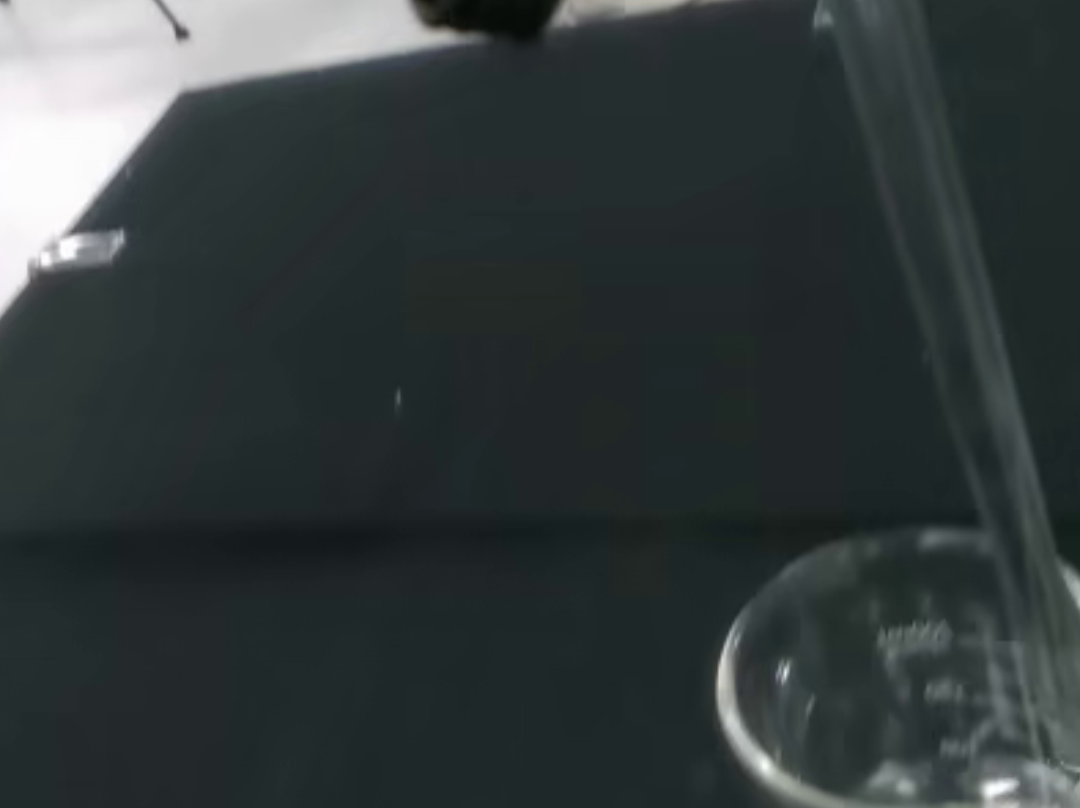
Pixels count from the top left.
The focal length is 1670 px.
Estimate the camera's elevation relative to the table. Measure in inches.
About 12.8 in.
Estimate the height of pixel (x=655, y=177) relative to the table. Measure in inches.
About 0.0 in.
